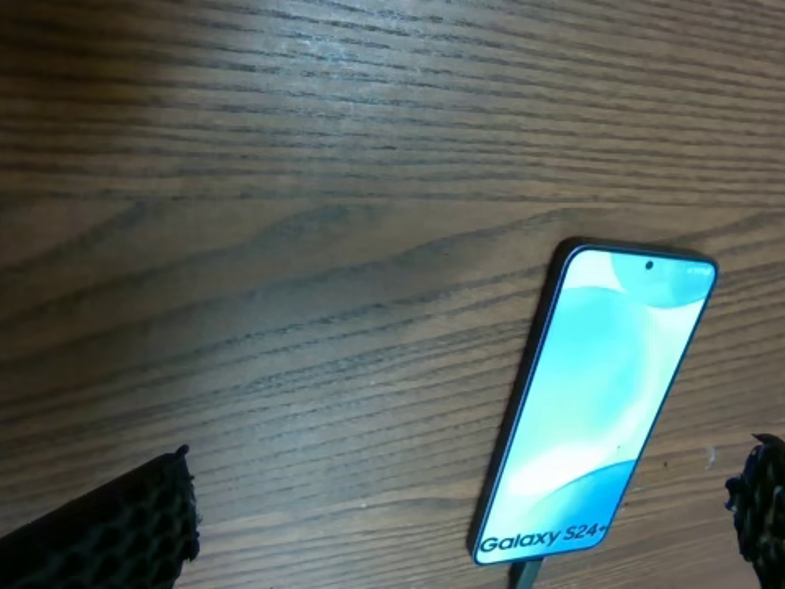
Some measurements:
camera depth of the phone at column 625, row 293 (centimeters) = 20.4
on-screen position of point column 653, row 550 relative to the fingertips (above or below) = below
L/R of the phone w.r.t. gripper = right
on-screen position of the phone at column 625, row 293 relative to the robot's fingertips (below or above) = above
